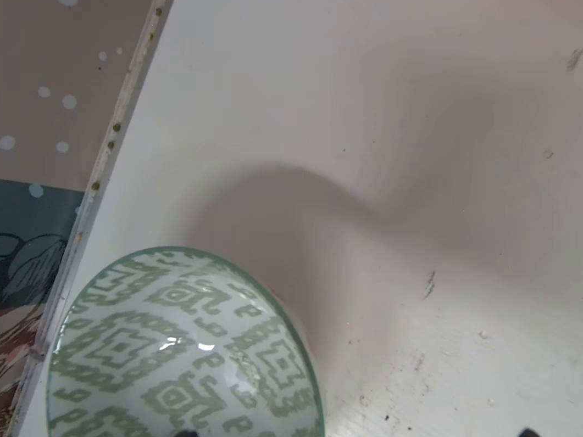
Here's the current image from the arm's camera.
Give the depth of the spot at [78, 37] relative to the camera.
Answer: 10.2 inches
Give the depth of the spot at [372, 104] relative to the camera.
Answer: 6.9 inches
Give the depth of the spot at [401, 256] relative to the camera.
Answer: 6.5 inches
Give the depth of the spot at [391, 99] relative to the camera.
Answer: 6.7 inches
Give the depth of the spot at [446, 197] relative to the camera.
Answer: 6.2 inches
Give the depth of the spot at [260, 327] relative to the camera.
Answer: 7.3 inches
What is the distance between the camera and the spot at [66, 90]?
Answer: 10.4 inches
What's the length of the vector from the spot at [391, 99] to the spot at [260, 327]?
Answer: 4.7 inches
